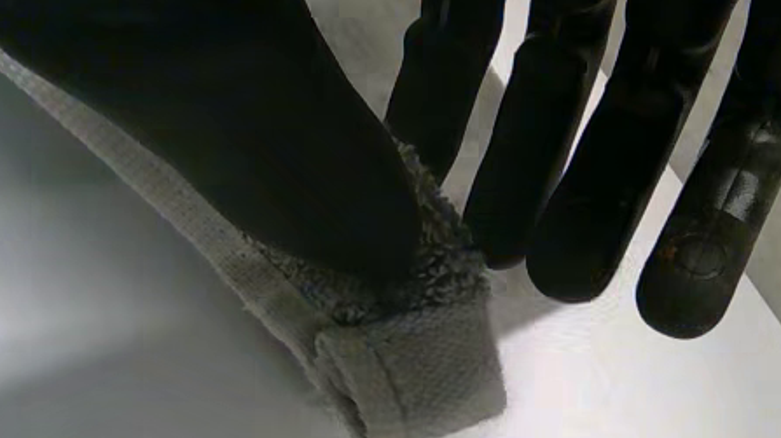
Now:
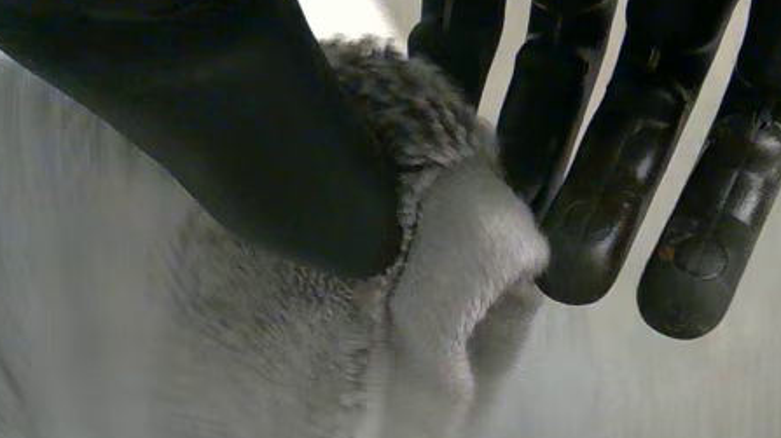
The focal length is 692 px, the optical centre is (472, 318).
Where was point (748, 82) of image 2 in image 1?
on the gripper
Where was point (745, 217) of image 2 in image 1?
moved
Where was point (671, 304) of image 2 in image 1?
on the gripper
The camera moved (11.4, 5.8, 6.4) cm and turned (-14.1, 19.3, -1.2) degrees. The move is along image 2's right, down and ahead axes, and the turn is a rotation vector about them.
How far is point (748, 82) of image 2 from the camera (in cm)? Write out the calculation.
Match in image 1: it moves with the camera, so can't triangulate
Depth: about 11.3 cm
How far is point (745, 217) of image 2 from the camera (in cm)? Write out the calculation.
Match in image 1: it moved, so can't triangulate
Depth: about 11.0 cm
